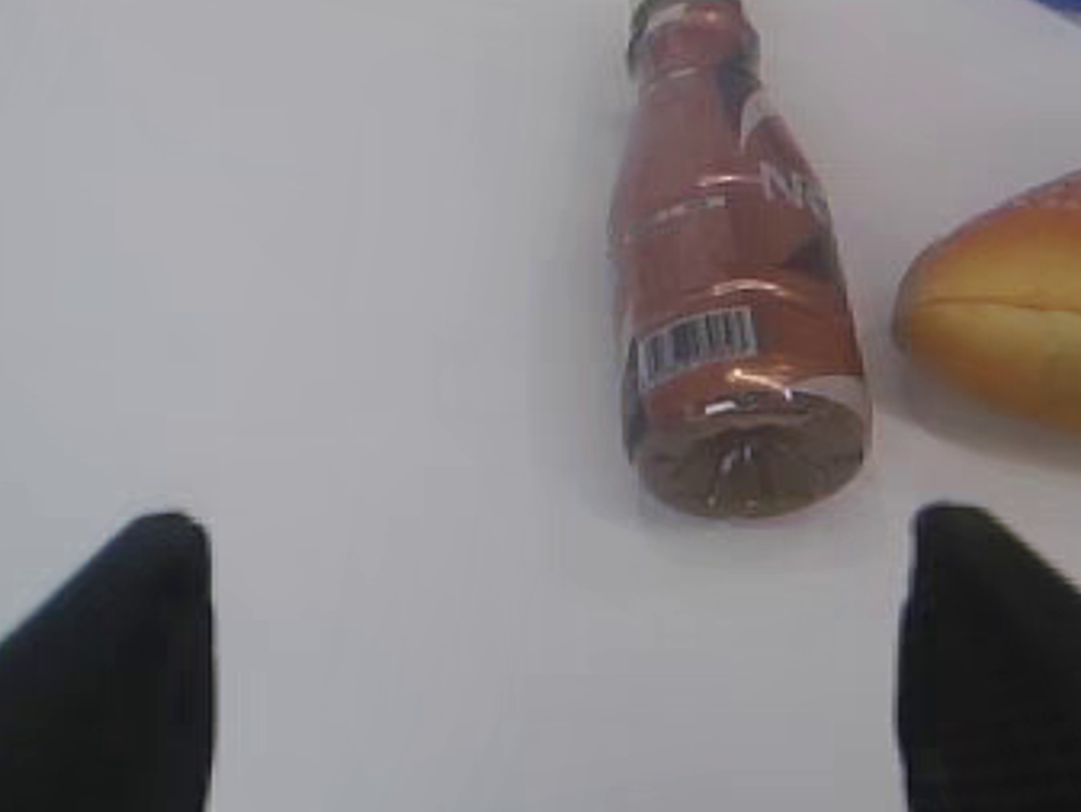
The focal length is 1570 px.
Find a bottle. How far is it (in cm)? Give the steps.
Location: (729, 290)
Opposite edges: (609, 252), (836, 235)
Span in pixels = √((836 - 609)² + (252 - 235)²) = 228 px
True span ≈ 5.5 cm
Distance = focal length × true span / span in pixels = 1570 × 5.5 / 228 = 37.9 cm
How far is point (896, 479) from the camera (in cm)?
39.3
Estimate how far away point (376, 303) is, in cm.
42.4
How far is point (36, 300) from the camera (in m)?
0.424
